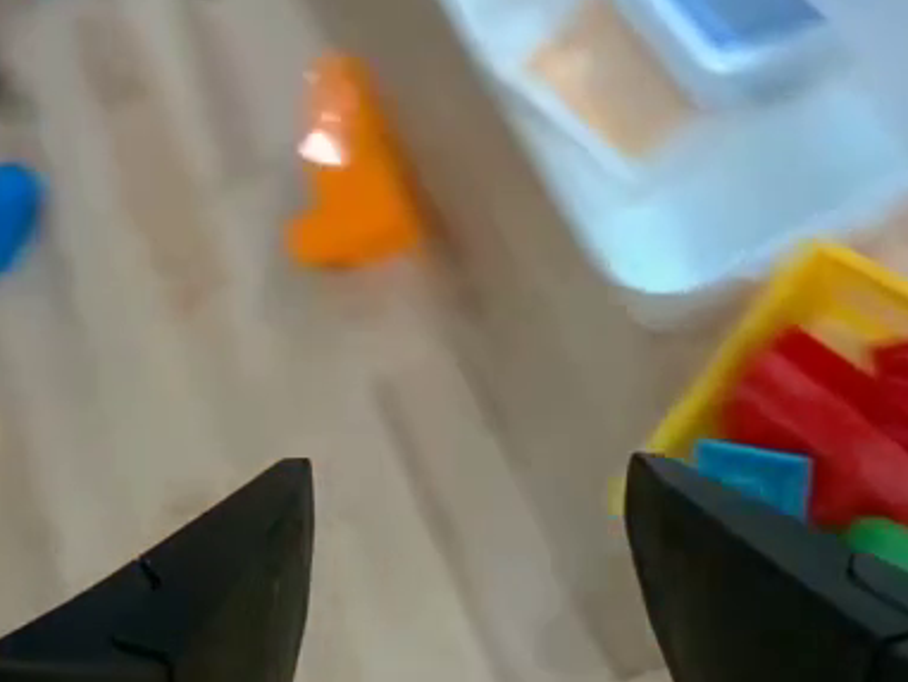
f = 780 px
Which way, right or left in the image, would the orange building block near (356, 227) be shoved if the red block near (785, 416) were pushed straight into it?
left
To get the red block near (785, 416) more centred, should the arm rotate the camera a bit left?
no
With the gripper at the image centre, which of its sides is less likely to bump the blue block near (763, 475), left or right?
left
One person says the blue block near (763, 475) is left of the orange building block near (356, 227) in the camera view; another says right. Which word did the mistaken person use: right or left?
left
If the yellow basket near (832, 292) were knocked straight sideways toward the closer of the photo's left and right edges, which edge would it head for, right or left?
right
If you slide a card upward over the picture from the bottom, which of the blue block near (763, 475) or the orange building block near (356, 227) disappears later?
the orange building block
